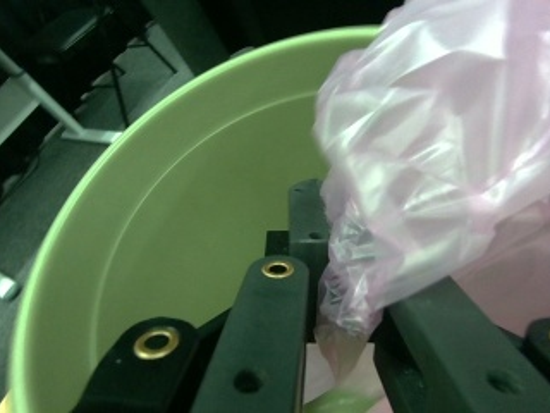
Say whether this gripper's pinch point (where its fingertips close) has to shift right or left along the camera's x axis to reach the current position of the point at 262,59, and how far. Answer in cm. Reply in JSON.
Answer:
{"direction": "left", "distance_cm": 2.2}

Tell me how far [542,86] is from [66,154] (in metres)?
2.140

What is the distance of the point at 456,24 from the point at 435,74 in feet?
0.047

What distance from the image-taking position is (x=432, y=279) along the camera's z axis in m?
0.071

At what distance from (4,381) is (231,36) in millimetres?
1419

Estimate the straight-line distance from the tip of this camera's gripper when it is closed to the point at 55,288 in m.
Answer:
0.127

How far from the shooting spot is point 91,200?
19.0 centimetres

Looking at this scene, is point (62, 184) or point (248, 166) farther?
point (62, 184)

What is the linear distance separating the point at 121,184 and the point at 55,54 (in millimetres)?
1747

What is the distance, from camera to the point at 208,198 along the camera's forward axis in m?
0.233

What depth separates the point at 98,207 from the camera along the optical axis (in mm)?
193

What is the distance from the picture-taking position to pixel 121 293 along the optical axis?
194 millimetres

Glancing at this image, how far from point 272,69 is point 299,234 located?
143mm

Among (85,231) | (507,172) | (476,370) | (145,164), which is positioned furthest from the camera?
(145,164)

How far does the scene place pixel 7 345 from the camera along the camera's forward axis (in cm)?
132.8

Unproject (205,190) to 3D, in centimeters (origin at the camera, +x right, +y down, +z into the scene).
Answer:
(-4.2, -1.0, 23.2)

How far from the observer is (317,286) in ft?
0.286

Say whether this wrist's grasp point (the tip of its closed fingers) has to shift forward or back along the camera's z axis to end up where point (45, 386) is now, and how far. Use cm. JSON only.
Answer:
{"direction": "forward", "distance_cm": 2.9}

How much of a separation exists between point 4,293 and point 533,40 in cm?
176.5

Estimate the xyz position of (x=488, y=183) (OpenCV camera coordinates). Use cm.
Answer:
(4.2, -0.5, 7.1)

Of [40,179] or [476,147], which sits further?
[40,179]

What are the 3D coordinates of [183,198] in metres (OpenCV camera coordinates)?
(-0.055, -0.005, 0.227)

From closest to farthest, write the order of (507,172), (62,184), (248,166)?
(507,172) < (248,166) < (62,184)

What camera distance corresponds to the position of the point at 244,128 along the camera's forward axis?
226 mm

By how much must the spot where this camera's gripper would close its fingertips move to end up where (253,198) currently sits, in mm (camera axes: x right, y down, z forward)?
(-29, -7, 129)

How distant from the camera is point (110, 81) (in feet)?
6.801

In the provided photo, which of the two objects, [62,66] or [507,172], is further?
[62,66]
